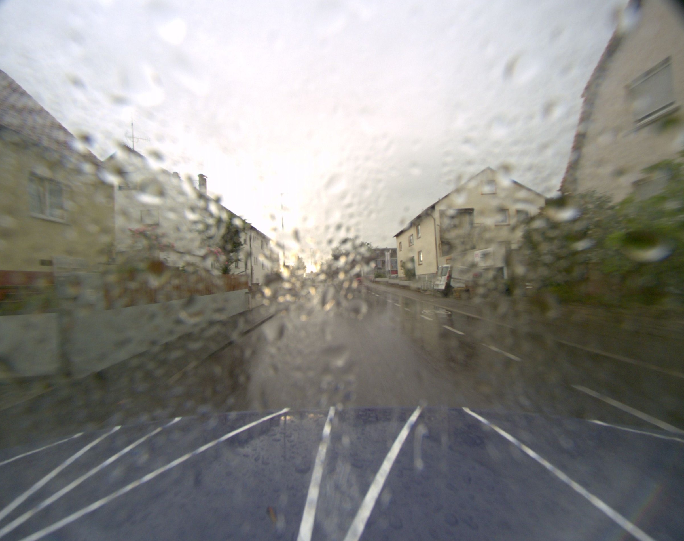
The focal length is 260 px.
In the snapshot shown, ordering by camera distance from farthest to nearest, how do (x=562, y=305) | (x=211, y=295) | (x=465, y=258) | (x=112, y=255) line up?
1. (x=465, y=258)
2. (x=112, y=255)
3. (x=211, y=295)
4. (x=562, y=305)

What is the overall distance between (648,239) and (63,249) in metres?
14.8

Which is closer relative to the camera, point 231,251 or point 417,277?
point 231,251

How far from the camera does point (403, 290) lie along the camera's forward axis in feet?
72.0

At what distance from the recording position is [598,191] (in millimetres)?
8581

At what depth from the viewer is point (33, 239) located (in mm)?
7192

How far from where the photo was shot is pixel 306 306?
14.1 m

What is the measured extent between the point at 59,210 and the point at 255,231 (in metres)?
24.0

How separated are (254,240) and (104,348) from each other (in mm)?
28775

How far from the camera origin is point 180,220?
1860cm

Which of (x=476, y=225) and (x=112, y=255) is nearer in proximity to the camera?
(x=112, y=255)

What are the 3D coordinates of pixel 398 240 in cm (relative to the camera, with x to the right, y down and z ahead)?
(880, -461, 4069)

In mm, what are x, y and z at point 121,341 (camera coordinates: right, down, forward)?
(-4098, 1312, 4623)

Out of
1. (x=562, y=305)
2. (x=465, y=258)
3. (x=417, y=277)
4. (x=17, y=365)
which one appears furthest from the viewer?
(x=417, y=277)

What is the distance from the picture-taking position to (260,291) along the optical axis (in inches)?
774

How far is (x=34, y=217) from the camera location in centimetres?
756

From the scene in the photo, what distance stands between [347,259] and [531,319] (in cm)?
5332

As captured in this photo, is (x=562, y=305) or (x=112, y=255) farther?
(x=112, y=255)

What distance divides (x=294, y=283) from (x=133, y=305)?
66.4 feet

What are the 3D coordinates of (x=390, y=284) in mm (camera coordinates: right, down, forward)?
(5500, 1597, 29604)

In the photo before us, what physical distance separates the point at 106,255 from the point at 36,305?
5.73 m

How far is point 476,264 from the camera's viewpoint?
16655mm

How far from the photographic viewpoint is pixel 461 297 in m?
13.3
